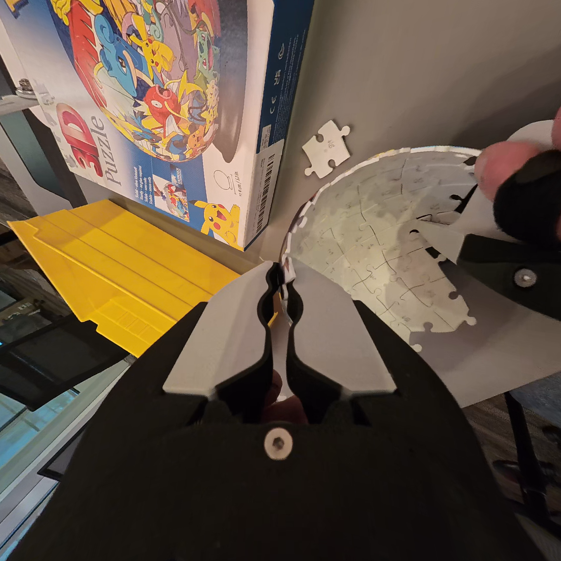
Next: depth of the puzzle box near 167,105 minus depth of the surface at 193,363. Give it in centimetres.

7.8 cm

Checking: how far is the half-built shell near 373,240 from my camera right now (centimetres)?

17.8 cm

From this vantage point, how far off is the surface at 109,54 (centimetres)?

14.1 cm

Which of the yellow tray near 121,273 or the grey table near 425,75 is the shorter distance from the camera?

the grey table

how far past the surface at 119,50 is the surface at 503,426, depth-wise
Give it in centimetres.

113.9 cm

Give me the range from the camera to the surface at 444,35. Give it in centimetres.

11.6 cm

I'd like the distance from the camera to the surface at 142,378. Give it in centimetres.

6.6 cm

